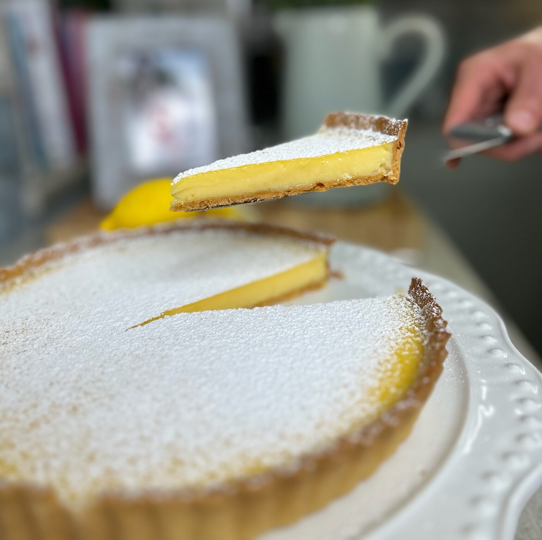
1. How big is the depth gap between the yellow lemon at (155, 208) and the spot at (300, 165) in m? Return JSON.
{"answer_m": 0.15}
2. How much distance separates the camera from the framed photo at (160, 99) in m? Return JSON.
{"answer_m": 0.77}
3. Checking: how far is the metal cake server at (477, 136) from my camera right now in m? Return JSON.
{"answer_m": 0.54}
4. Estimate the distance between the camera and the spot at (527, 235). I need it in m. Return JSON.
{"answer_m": 0.91}
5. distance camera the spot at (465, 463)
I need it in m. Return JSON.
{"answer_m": 0.36}
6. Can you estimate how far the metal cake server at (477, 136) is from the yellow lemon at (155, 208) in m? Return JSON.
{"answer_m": 0.25}
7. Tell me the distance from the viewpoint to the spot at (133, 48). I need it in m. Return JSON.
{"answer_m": 0.75}
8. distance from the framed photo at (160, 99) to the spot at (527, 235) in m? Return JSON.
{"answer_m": 0.46}
